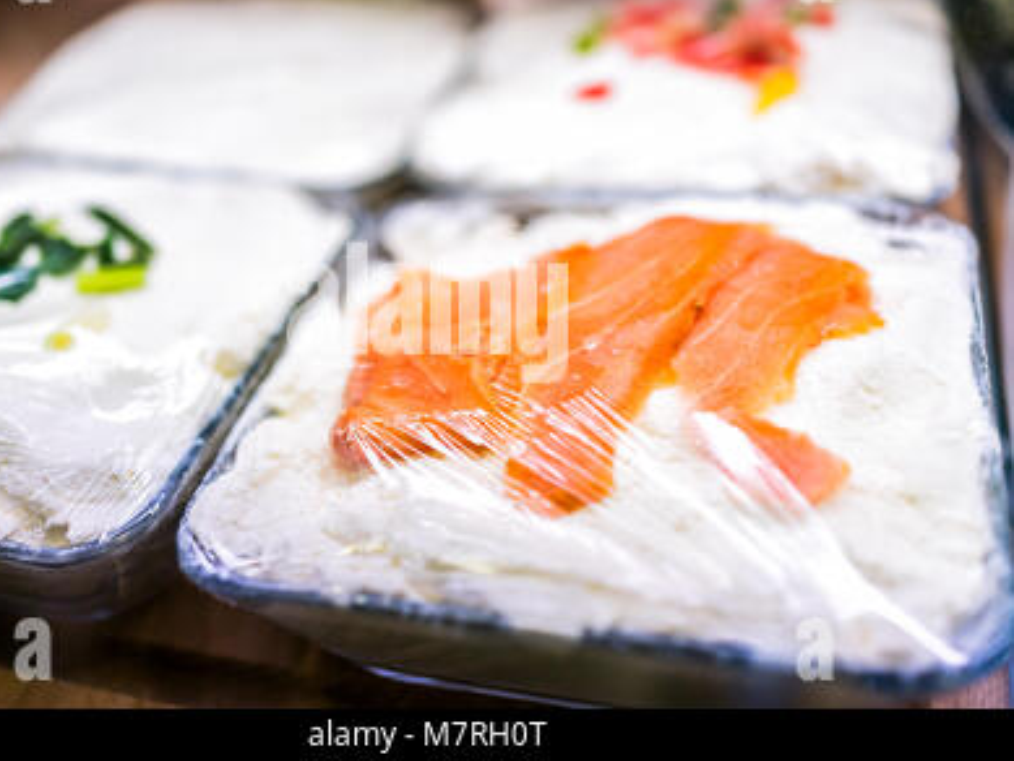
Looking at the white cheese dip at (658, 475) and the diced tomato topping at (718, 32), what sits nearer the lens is the white cheese dip.
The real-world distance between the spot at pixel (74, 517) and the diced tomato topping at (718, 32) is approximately twenty-eight centimetres.
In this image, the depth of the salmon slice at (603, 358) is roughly thirty-nine centimetres.
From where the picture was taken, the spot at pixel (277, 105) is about fifty-six centimetres away.
